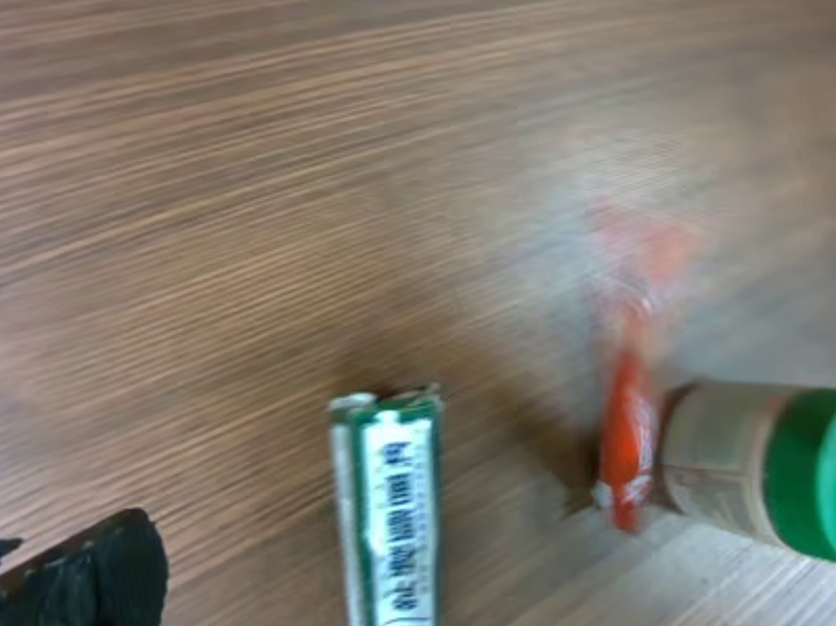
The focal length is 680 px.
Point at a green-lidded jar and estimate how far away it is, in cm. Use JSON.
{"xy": [790, 459], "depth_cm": 25.0}
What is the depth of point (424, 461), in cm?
22.1
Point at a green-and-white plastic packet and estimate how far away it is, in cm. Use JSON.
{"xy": [384, 430], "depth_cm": 21.4}
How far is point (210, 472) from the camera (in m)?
0.216
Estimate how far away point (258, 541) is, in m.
0.223
